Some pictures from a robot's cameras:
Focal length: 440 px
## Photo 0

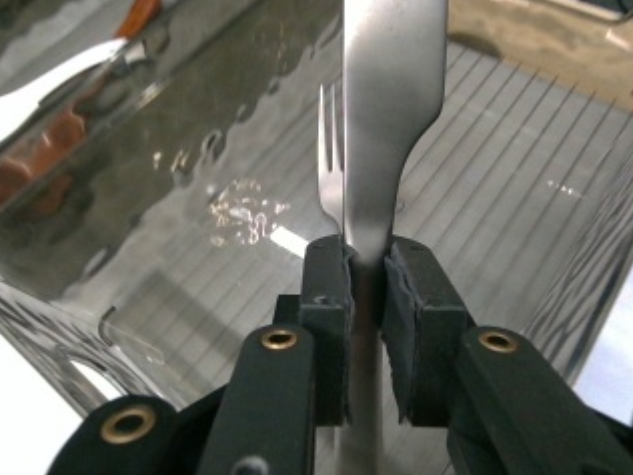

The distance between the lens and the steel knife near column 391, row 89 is 0.08 m.
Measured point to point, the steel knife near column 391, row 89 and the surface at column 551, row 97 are 0.18 m apart.
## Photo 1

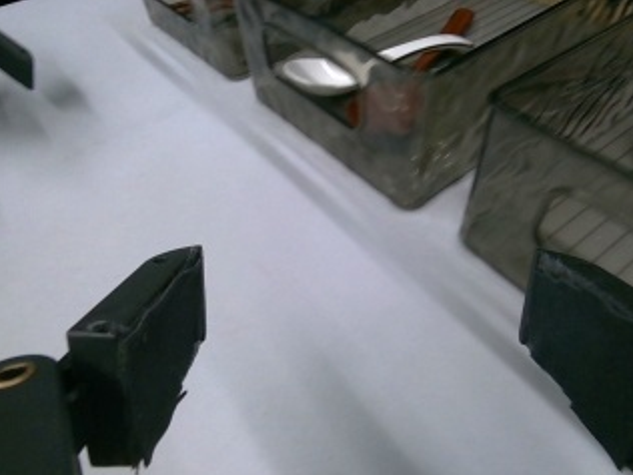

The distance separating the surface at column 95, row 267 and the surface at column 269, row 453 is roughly 0.13 m.
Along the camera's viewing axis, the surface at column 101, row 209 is 0.25 m out.
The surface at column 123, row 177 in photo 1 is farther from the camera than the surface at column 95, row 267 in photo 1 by 0.04 m.
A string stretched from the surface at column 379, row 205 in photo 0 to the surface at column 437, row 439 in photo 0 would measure 0.11 m.
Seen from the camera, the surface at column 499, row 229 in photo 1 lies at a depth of 0.18 m.
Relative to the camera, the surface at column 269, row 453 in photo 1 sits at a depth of 0.15 m.
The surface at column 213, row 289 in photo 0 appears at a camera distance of 0.20 m.
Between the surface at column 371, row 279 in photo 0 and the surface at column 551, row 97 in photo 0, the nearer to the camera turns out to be the surface at column 371, row 279 in photo 0.
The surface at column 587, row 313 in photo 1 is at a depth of 0.08 m.
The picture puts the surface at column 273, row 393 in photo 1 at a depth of 0.17 m.
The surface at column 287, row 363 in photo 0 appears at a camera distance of 0.06 m.
